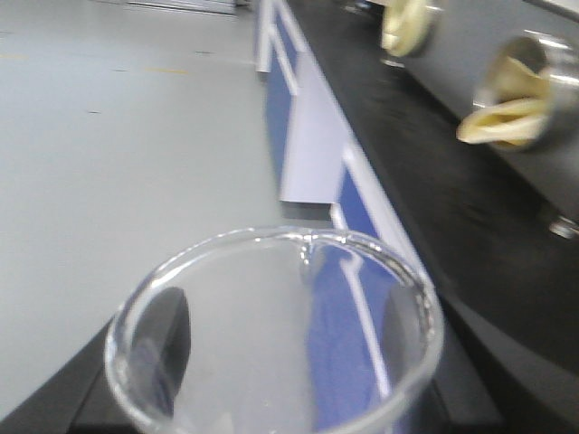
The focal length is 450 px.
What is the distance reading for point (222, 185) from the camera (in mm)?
1925

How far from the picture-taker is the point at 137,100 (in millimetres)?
2480

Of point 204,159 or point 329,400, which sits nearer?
point 329,400

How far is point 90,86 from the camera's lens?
8.317ft

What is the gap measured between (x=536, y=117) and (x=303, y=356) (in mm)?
556

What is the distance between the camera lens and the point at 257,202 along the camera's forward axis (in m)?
1.867

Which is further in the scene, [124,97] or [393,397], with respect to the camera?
[124,97]

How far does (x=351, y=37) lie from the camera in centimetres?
122.0

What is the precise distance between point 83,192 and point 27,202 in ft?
0.626

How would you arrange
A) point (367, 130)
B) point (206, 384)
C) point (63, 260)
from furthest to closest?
point (63, 260) > point (367, 130) > point (206, 384)

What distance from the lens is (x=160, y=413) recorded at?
7.9 centimetres

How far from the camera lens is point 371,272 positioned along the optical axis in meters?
0.116

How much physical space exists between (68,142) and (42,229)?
2.019 ft

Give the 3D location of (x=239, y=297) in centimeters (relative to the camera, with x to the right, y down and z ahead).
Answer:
(-1.3, 2.6, 11.9)

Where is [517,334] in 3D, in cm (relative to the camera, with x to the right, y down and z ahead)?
(21.4, 12.5, 42.3)

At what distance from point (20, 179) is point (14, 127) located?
1.487 ft

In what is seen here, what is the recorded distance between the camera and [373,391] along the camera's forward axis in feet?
0.352

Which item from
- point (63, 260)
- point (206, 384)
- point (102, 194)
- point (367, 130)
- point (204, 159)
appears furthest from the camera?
point (204, 159)

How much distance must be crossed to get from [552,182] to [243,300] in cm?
56.5

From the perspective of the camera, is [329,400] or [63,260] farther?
[63,260]

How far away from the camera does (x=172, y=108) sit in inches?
97.23

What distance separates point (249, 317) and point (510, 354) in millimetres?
64

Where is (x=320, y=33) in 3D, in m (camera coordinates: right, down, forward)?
(0.087, -0.459, 1.219)
